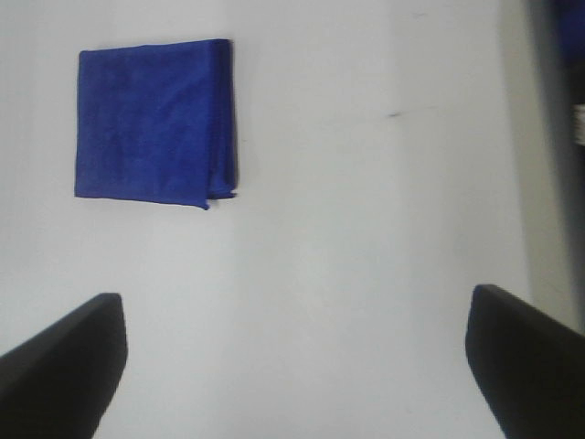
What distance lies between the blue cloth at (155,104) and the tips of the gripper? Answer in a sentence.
That's about 38.1 cm.
